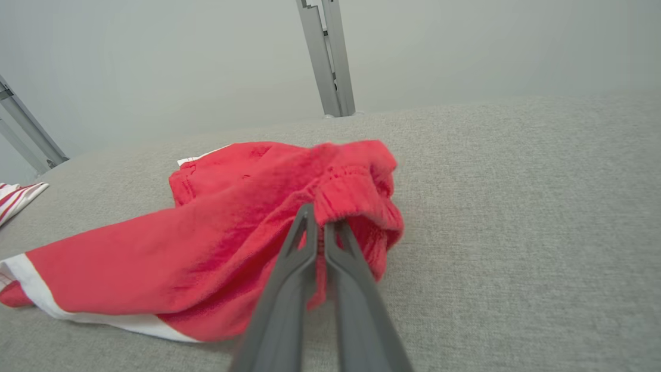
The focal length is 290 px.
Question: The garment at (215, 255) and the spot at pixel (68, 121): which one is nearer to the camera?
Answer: garment at (215, 255)

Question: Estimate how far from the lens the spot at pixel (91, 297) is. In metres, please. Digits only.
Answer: 0.18

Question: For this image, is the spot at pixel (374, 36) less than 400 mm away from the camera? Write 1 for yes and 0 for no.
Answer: 0

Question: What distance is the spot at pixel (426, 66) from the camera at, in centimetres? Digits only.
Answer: 59

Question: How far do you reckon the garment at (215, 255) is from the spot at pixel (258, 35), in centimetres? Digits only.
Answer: 58

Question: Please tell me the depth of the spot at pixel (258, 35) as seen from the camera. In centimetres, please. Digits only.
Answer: 61

